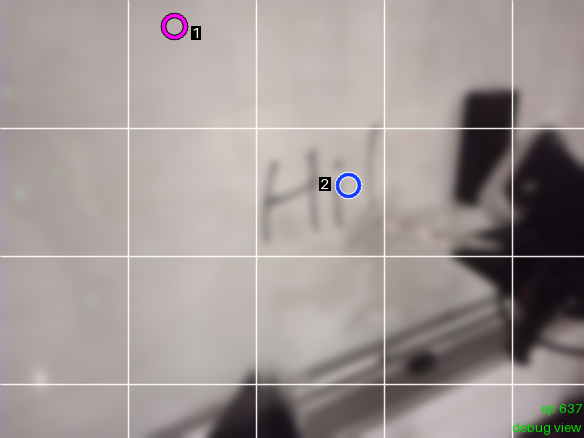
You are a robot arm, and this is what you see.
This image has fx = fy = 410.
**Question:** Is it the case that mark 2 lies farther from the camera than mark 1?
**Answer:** Yes.

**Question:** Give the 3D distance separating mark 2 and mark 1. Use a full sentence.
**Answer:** Mark 2 and mark 1 sit about 8.1 inches from each other.

